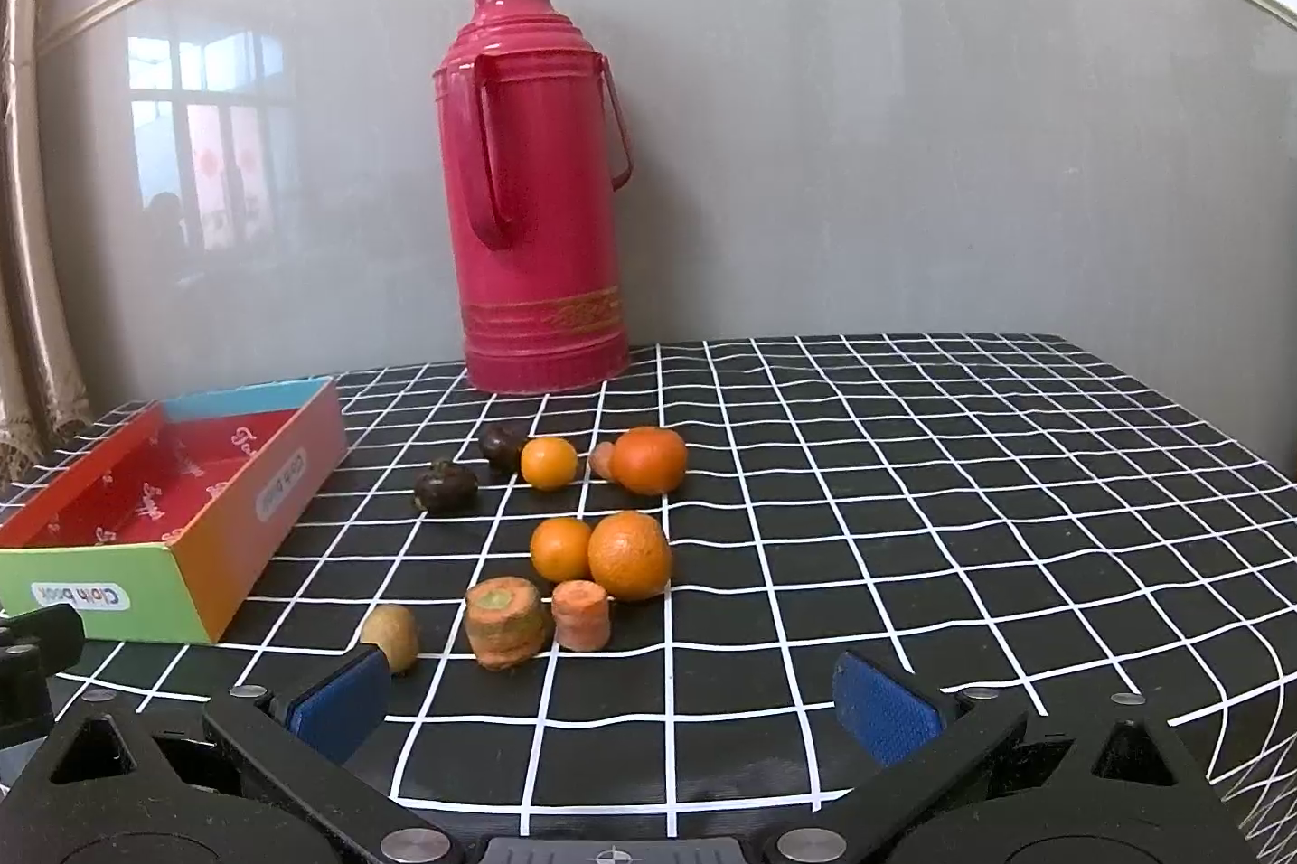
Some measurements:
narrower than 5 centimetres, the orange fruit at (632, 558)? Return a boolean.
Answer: True
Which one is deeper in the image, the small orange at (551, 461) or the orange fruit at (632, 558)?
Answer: small orange
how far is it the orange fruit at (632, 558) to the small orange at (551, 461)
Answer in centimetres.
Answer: 12.9
